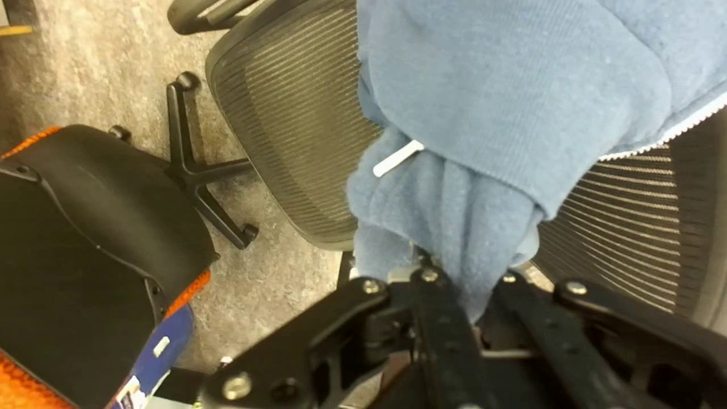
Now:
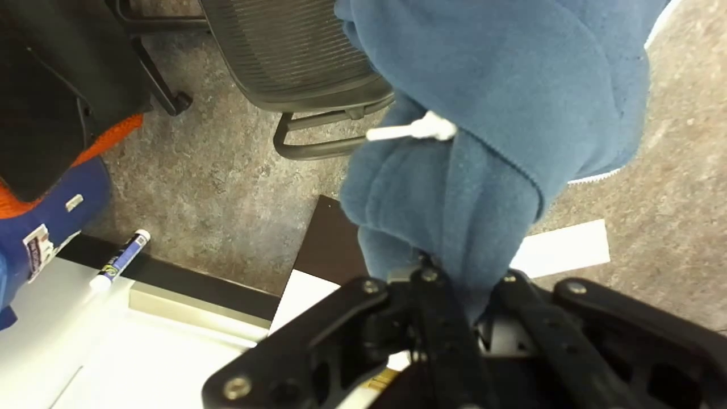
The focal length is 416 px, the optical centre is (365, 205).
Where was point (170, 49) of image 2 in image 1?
[233, 187]
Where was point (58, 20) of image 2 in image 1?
[124, 209]
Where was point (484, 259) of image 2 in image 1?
moved
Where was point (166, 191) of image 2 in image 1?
[245, 317]
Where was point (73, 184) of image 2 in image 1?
[159, 328]
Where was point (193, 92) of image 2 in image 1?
[258, 222]
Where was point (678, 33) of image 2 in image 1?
out of view
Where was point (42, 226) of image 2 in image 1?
[133, 378]
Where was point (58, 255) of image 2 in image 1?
[153, 396]
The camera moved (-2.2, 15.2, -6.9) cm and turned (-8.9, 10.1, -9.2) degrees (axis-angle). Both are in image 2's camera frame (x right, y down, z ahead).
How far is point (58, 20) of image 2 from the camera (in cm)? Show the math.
Same point in image 1: (124, 209)
Lens distortion: small
With the camera's turn undone = (124, 209) rotated by (8.9, -10.1, 9.2) degrees = (16, 89)
Parallax in y = 89 - 20 = 69 px
Pixels from centre = 89 - 205 = -116 px
Depth = (focal length · move down - pixels from centre · move ahead) / parallax = (416 · 15.2 - (-116) · (-6.9)) / 69 = (6323.2 - 800.4) / 69 = 5522.8 / 69 = 80.0 cm
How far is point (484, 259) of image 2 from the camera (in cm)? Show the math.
Same point in image 1: it moved, so can't triangulate
Estimated depth ≈ 12.9 cm
